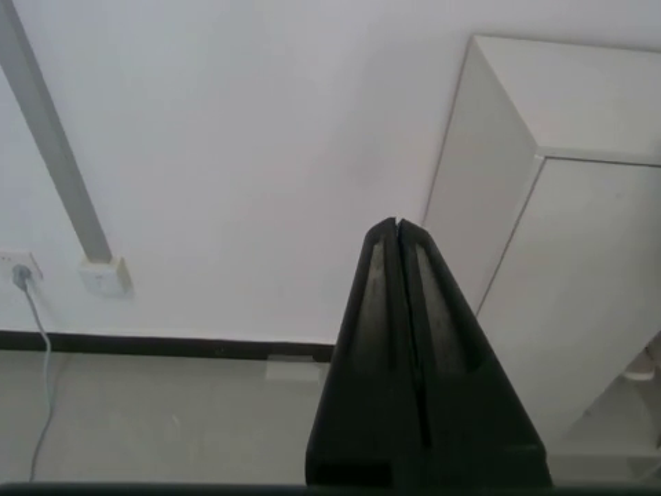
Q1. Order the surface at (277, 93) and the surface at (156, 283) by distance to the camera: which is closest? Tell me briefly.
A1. The surface at (277, 93).

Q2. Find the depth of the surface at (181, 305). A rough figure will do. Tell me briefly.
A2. Depth: 962 millimetres.

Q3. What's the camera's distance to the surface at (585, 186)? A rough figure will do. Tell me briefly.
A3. The surface at (585, 186) sits about 374 millimetres away.

